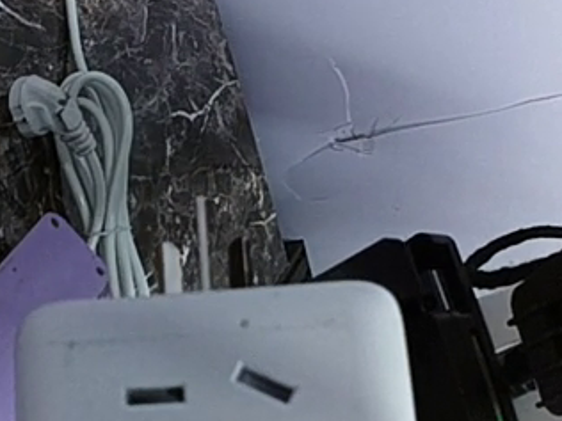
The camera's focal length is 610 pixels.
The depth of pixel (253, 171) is 70.2 cm.
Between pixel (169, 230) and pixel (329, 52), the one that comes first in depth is pixel (169, 230).
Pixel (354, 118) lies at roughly 76.9 cm from the camera.
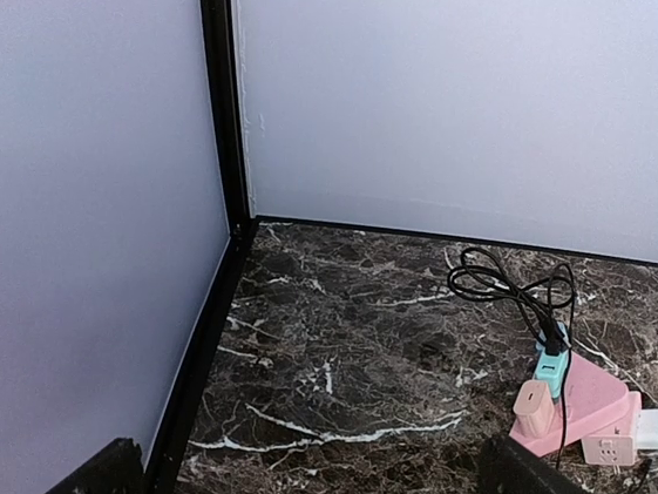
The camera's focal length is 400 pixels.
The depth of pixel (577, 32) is 38.9 cm.
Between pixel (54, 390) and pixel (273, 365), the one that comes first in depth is pixel (54, 390).
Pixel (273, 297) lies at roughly 50.1 cm from the camera.
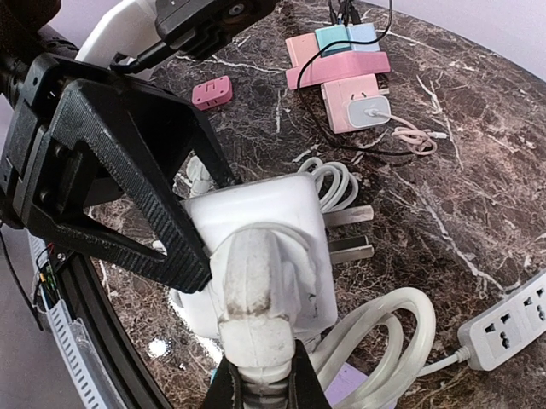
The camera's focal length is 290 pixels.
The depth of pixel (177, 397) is 26.1 cm.
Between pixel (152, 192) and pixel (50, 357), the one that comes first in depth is pixel (152, 192).
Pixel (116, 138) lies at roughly 8.2 cm from the camera.
